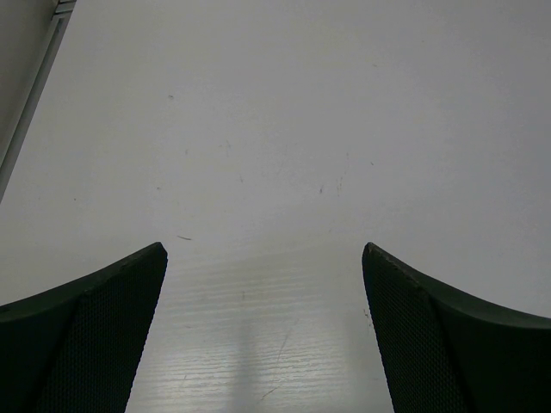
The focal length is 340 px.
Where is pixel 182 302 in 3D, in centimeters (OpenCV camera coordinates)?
(-6.5, 6.5, 23.6)

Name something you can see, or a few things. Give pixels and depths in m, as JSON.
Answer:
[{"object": "table", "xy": [275, 129], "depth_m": 0.308}]

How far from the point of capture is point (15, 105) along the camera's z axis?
392 millimetres

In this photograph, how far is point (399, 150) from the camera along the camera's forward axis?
282 mm

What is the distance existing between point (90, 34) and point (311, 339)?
1.472 ft

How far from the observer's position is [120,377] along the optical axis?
10.5 cm

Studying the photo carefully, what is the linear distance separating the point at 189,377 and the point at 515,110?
1.091ft

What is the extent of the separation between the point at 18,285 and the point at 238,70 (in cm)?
27.8

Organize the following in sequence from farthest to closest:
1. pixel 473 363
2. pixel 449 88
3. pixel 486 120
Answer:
pixel 449 88
pixel 486 120
pixel 473 363

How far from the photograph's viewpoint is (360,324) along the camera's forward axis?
8.51 inches

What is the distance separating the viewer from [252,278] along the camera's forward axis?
0.240 metres

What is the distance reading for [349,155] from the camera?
0.932 feet

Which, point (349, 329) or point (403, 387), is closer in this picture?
point (403, 387)

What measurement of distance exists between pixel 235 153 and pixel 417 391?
0.243m

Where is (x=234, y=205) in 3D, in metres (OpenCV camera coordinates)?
(-0.033, -0.004, 0.272)

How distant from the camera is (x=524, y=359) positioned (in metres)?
0.051

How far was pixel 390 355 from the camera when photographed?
11.0 cm

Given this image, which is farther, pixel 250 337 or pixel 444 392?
pixel 250 337
